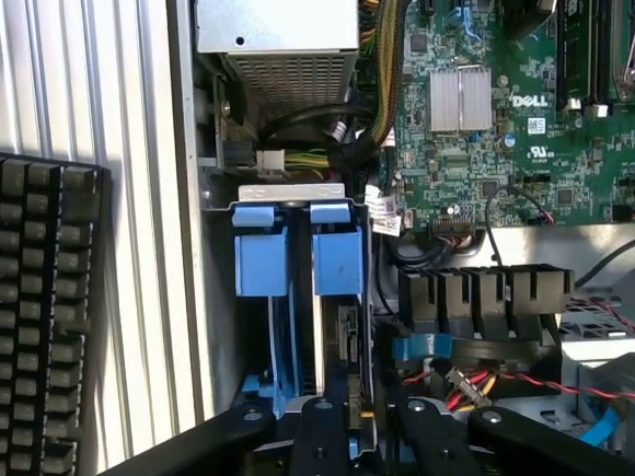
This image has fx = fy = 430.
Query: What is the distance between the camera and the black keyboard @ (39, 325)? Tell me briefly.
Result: In camera coordinates, the black keyboard @ (39, 325) has a depth of 12.4 inches.
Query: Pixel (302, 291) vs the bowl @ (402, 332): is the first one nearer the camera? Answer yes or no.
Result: This photo doesn't show any bowl.
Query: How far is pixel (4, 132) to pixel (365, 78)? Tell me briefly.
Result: Measured in 3D, the distance from pixel (4, 132) to pixel (365, 78) is 10.9 inches.
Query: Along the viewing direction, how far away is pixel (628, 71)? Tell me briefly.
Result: The estimated depth of pixel (628, 71) from the camera is 12.1 inches.
